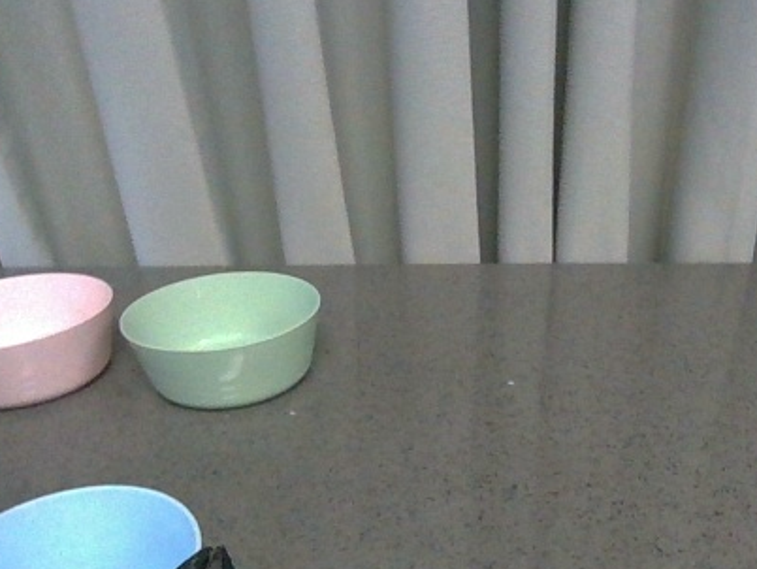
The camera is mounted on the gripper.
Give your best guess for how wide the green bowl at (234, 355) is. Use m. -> 0.11 metres
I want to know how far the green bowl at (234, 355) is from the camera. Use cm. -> 41 centimetres
